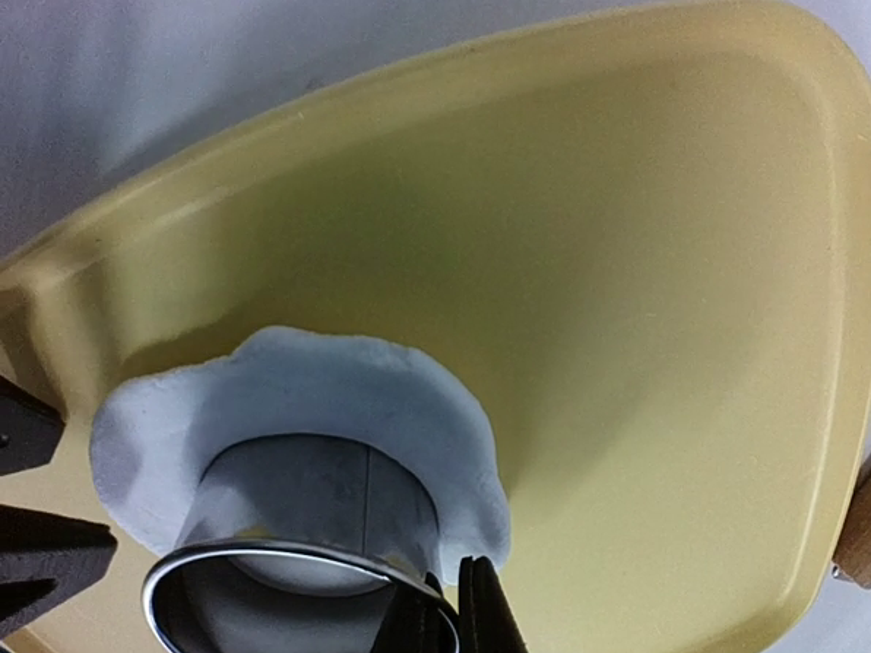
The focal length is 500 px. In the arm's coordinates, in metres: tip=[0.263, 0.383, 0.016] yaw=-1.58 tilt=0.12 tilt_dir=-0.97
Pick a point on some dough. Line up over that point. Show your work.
Dough: at (293, 395)
Spot straight below the gripper: (468, 573)
Gap right in the picture ≈ -0.029 m
Gap up in the picture ≈ 0.040 m
Picture right, in the arm's axes = (cos(yaw), sin(yaw)) = (cos(-1.58), sin(-1.58)) = (-0.009, -1.000)
Picture up, in the arm's axes = (-sin(yaw), cos(yaw)) = (1.000, -0.009)
Move = gap right × picture right + gap up × picture up = -0.029 × (-0.009, -1.000) + 0.040 × (1.000, -0.009) = (0.040, 0.029) m
Target = tip + move = (0.263, 0.383) + (0.040, 0.029) = (0.303, 0.412) m
Length of the move = √(0.040² + 0.029²) = 0.049 m
Lined up before the move (within 0.02 m)? 0.049 ≥ 0.02, so no
